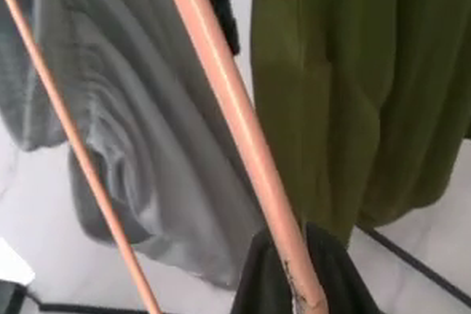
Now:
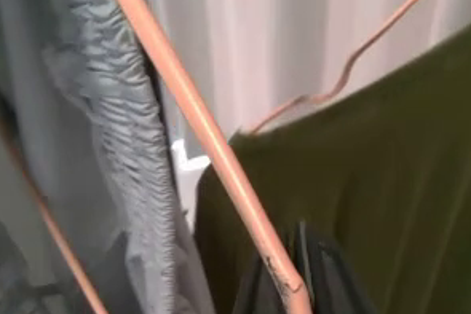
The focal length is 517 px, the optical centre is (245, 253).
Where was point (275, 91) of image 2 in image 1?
out of view
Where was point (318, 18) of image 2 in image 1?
out of view
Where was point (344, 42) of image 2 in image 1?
out of view
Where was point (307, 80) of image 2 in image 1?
out of view
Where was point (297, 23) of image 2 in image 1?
out of view
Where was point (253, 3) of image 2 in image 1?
out of view
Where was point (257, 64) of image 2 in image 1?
out of view
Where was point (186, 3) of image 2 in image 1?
out of view
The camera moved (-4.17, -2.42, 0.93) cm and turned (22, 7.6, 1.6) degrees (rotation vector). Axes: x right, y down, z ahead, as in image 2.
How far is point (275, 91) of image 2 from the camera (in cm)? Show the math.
Match in image 1: out of view, so can't triangulate
Depth ≈ 137.5 cm
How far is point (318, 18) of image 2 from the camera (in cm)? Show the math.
Match in image 1: out of view, so can't triangulate
Depth ≈ 122.9 cm
